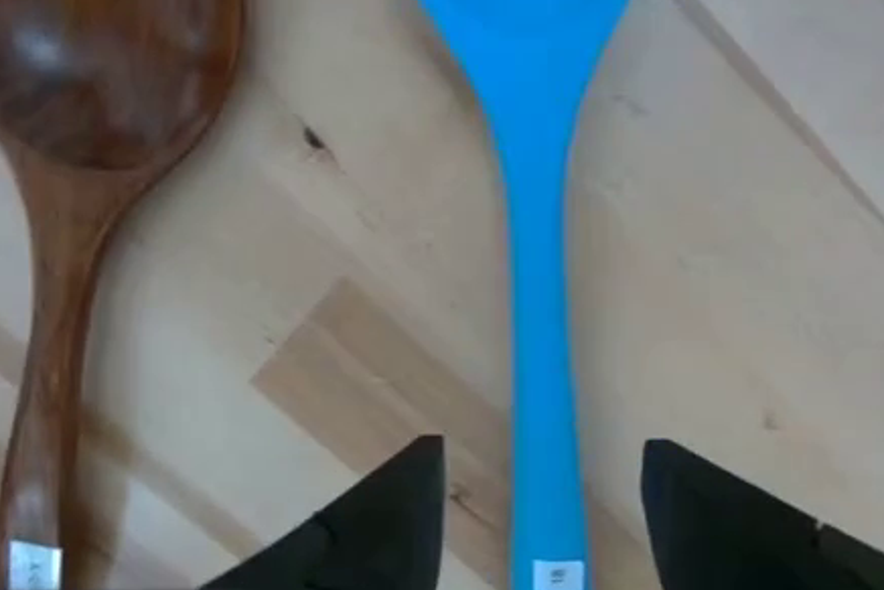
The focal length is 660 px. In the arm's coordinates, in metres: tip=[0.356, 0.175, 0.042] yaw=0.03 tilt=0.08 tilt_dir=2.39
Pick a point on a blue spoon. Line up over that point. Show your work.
Blue spoon: at (534, 288)
Spot straight below the gripper: (541, 380)
Offset right in the picture: about -0.002 m
Offset up in the picture: about 0.021 m
Picture right, in the arm's axes = (cos(yaw), sin(yaw)) = (cos(0.03), sin(0.03)) = (1.000, 0.030)
Picture up, in the arm's axes = (-sin(yaw), cos(yaw)) = (-0.030, 1.000)
Move = offset right * picture right + offset up * picture up = -0.002 * (1.000, 0.030) + 0.021 * (-0.030, 1.000) = (-0.003, 0.021) m
Goal = tip + move = (0.356, 0.175) + (-0.003, 0.021) = (0.353, 0.196) m
Length of the move = sqrt((-0.003)^2 + 0.021^2) = 0.021 m
Lined up before moving (within 0.02 m)? 0.021 >= 0.02, so no
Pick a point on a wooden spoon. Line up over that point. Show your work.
Wooden spoon: at (47, 228)
Spot straight below the gripper: (541, 380)
Offset right in the picture: about -0.110 m
Offset up in the picture: about 0.033 m
Picture right, in the arm's axes = (cos(yaw), sin(yaw)) = (cos(0.03), sin(0.03)) = (1.000, 0.030)
Picture up, in the arm's axes = (-sin(yaw), cos(yaw)) = (-0.030, 1.000)
Move = offset right * picture right + offset up * picture up = -0.110 * (1.000, 0.030) + 0.033 * (-0.030, 1.000) = (-0.111, 0.030) m
Goal = tip + move = (0.356, 0.175) + (-0.111, 0.030) = (0.245, 0.205) m
Length of the move = sqrt((-0.111)^2 + 0.030^2) = 0.115 m
Lined up before moving (within 0.02 m)? 0.115 >= 0.02, so no
